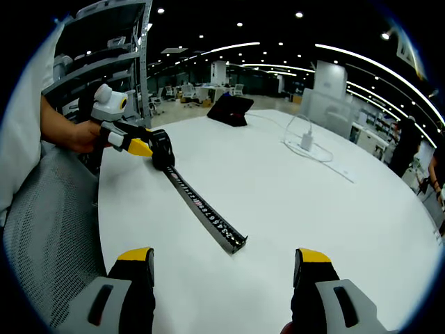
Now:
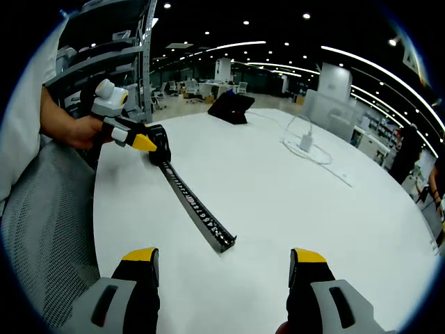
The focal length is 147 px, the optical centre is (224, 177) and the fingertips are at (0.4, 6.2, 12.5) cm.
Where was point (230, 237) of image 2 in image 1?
[241, 238]
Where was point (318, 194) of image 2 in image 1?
[321, 192]
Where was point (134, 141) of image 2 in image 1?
[130, 146]
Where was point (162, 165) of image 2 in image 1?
[166, 169]
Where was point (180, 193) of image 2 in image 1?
[187, 197]
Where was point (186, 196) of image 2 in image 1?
[194, 200]
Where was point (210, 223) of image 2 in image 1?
[220, 225]
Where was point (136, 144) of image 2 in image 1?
[132, 149]
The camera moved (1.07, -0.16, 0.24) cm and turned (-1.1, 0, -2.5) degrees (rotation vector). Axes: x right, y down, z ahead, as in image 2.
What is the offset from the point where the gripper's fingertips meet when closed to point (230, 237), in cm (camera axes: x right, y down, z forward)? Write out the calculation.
Same point in image 1: (241, 238)
Lens distortion: small
Without the rotation = (241, 238) rotated by (1.1, 0, 2.5) degrees = (238, 235)
Disparity in x = 238 − 230 = 8 px, too small to triangulate
Depth by eye ≈ 18.6 cm
Right of the camera ≈ 0.8 cm
Down from the camera ≈ 8.0 cm
From the fingertips = (right, down, depth) − fingertips = (0.8, 8.0, 18.6) − (0.4, 6.2, 12.5) = (0.4, 1.8, 6.1) cm
Is that point where the fingertips would close? no
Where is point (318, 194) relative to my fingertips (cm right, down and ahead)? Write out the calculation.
Same point in image 1: (321, 192)
Lens distortion: too large to triangulate
Depth by eye ≈ 28.7 cm
Right of the camera ≈ 21.4 cm
Down from the camera ≈ 3.9 cm
From the fingertips = (right, down, depth) − fingertips = (21.4, 3.9, 28.7) − (0.4, 6.2, 12.5) = (21.0, -2.3, 16.2) cm
Is that point where the fingertips would close? no
